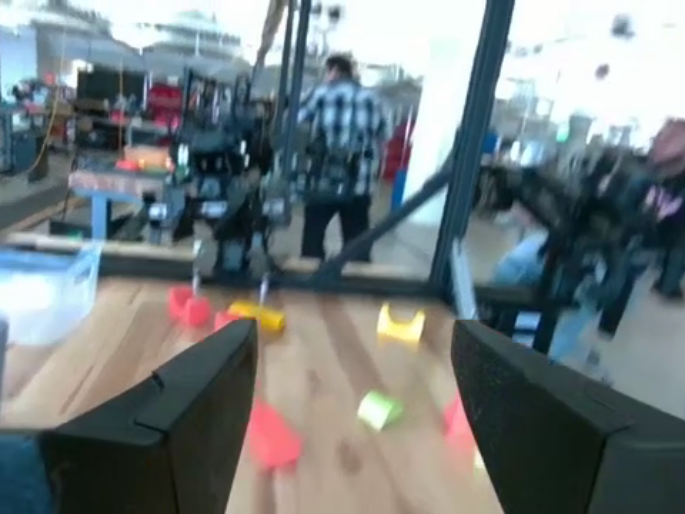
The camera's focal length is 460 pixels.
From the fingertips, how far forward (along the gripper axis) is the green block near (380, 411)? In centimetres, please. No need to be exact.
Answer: 27 centimetres
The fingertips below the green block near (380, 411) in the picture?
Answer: no
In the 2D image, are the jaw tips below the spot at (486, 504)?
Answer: no
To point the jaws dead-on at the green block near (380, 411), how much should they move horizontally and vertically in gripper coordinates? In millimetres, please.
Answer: 44 millimetres right, then 228 millimetres down
